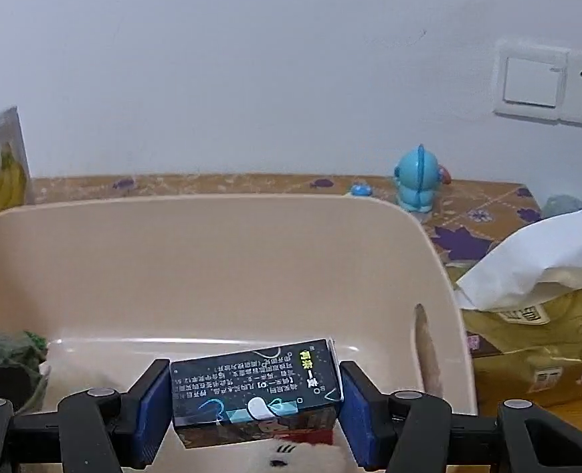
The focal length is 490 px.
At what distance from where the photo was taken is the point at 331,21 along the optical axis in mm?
513

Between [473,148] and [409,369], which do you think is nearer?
[409,369]

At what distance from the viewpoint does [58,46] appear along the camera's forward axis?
54.6 centimetres

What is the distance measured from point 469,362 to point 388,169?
0.435m

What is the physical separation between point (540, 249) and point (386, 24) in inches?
13.56

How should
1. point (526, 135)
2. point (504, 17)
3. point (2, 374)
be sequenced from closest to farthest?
point (2, 374), point (504, 17), point (526, 135)

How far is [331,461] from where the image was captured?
8.98 inches

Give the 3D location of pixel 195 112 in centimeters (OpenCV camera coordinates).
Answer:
(-11.4, -15.0, 58.4)

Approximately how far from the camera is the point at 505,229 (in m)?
0.494

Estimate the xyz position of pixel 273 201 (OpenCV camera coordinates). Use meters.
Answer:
(-0.011, -0.022, 0.308)

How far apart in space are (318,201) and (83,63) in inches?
16.40

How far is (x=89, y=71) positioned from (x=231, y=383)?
1.803 ft

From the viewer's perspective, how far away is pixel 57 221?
0.318 m

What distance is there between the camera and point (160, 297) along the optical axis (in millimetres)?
347

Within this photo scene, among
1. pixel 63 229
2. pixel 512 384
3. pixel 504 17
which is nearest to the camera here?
pixel 512 384

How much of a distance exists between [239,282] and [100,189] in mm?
348

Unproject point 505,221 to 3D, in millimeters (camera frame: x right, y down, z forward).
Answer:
(232, -18, 507)

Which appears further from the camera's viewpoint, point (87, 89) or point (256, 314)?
point (87, 89)

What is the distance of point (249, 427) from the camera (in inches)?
4.87

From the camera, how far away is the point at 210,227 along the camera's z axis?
0.319m

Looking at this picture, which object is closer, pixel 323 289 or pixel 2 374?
pixel 2 374

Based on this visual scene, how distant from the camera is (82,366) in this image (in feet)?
1.117

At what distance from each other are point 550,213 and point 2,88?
2.403 feet
